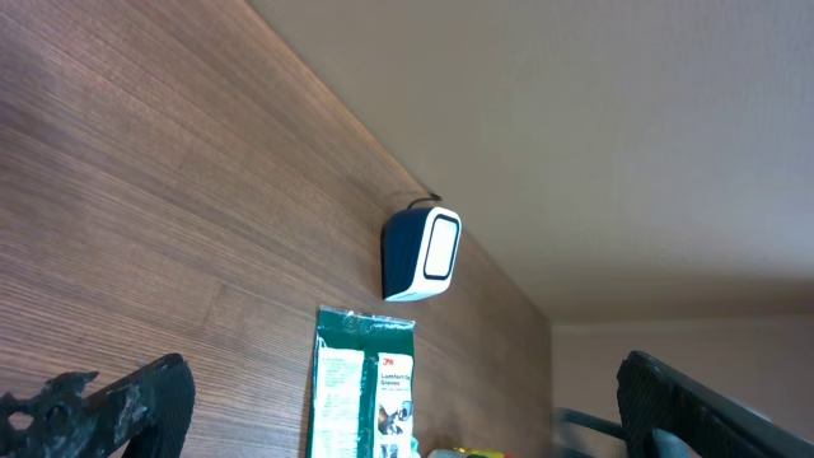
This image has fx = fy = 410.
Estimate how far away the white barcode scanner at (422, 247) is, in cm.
54.1
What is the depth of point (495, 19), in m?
0.409
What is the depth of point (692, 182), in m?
0.566
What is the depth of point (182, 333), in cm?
32.1
